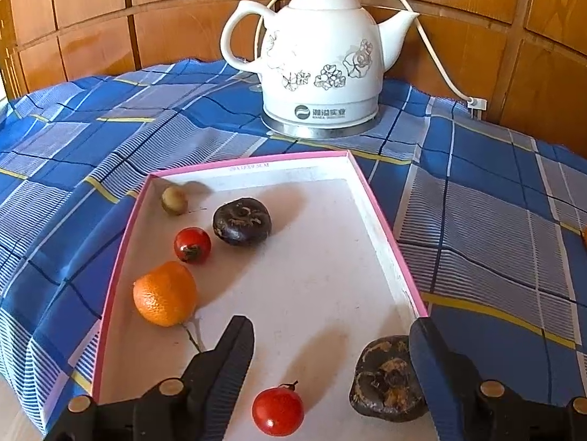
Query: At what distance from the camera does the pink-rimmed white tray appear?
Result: 22.2 cm
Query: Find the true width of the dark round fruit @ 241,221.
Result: 4.4 cm
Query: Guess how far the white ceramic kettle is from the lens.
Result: 30.7 cm
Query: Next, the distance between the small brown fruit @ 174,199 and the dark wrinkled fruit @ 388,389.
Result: 21.8 cm
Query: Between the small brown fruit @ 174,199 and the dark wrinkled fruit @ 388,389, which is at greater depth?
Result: The small brown fruit
